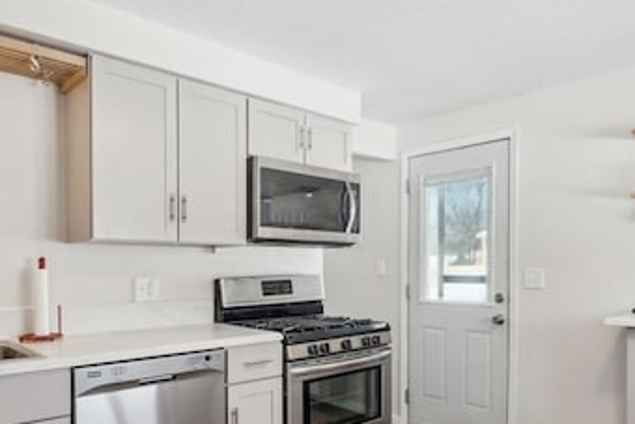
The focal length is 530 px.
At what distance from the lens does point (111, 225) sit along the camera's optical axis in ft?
7.80

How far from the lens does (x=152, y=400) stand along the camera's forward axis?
6.75ft

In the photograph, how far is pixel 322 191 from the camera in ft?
10.3

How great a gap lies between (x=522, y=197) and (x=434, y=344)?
1234 millimetres

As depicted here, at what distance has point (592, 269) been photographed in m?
3.01

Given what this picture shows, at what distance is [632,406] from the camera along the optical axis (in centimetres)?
256

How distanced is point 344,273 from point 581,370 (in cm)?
200

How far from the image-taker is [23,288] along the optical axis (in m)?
2.42

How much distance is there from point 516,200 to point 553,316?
77 cm

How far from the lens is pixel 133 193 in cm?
247

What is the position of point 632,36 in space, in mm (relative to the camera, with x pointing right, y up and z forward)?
(1558, 854, 2633)

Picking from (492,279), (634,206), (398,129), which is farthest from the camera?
(398,129)

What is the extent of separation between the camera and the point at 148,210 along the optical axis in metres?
2.50

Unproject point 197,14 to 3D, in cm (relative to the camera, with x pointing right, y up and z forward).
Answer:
(-53, 88, 252)

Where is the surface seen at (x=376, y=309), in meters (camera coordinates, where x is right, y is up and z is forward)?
(0.48, -0.79, 4.18)

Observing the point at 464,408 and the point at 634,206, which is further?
the point at 464,408

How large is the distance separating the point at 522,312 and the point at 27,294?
278 cm

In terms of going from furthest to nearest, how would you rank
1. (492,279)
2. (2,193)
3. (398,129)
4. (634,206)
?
(398,129) > (492,279) > (634,206) > (2,193)

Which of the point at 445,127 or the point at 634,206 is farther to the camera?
the point at 445,127

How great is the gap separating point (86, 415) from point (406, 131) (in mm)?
3023

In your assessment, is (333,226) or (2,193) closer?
(2,193)

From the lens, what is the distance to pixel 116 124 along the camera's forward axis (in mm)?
2446

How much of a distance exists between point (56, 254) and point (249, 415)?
117 centimetres
